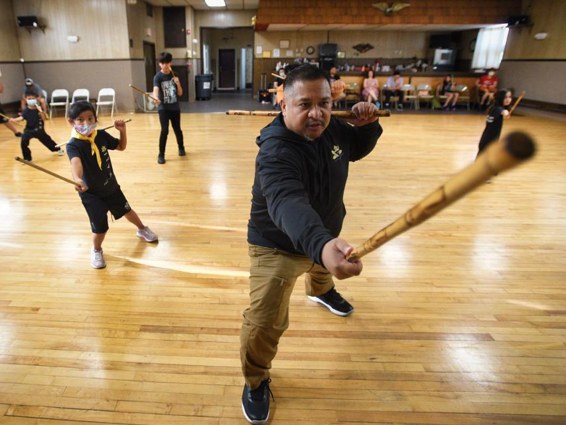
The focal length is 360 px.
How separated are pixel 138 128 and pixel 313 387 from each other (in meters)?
7.55

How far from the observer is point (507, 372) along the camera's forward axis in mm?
1792

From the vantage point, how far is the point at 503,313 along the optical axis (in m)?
2.23

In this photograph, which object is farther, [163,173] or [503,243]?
[163,173]

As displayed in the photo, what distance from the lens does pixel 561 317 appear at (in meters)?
2.21

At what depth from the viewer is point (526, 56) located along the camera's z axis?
11.2 m

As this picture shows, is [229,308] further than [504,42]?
No

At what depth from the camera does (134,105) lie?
10.4m

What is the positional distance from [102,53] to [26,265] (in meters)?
9.27

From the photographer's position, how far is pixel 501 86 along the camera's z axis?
12251 millimetres

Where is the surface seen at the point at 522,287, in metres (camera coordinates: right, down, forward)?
(1.60, 0.50, 2.50)

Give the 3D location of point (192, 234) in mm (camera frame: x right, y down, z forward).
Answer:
(-786, 194, 3146)

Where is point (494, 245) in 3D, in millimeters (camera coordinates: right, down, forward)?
(1749, 273, 3094)

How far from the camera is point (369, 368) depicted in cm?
178

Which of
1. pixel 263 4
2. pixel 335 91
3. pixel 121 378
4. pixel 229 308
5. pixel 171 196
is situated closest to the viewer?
pixel 121 378

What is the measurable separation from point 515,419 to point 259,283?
1.21 meters

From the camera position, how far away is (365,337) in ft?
6.53

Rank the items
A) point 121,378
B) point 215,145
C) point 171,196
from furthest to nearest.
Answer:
point 215,145
point 171,196
point 121,378

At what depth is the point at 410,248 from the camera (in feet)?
9.82

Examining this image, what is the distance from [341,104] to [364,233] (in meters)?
9.50

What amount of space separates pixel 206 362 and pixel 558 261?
2.73m

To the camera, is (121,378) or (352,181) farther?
(352,181)

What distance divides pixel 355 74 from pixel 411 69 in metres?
2.80
